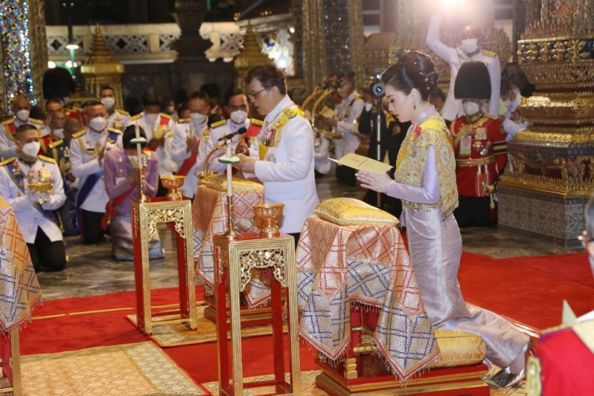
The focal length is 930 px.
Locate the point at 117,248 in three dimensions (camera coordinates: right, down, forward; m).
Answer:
(-1.68, 0.47, 8.72)

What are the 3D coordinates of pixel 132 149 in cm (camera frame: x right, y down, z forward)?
(-150, -44, 849)

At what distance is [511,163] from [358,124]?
3426mm

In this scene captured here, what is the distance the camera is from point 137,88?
19781 millimetres

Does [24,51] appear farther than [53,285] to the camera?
Yes

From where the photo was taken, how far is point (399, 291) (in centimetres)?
410

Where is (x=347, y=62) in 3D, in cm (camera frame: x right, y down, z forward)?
(83, -223, 1538)

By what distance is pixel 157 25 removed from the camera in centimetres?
2042

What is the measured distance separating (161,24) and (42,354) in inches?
619

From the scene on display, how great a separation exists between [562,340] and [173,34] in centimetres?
1936

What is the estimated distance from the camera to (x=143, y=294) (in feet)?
19.7

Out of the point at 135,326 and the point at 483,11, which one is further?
the point at 483,11

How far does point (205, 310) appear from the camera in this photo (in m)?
6.48

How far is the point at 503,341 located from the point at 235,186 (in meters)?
2.32

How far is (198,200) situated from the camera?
21.6ft

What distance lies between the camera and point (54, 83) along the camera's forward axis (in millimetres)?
13180

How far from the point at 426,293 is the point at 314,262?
0.55 m

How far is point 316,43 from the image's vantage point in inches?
611

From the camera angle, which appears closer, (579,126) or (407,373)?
(407,373)

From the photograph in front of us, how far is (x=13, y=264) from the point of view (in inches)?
183

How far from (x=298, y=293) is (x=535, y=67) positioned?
505 cm

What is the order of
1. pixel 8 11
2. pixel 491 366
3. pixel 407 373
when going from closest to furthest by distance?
1. pixel 407 373
2. pixel 491 366
3. pixel 8 11

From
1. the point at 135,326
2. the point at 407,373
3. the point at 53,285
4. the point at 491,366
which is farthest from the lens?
the point at 53,285
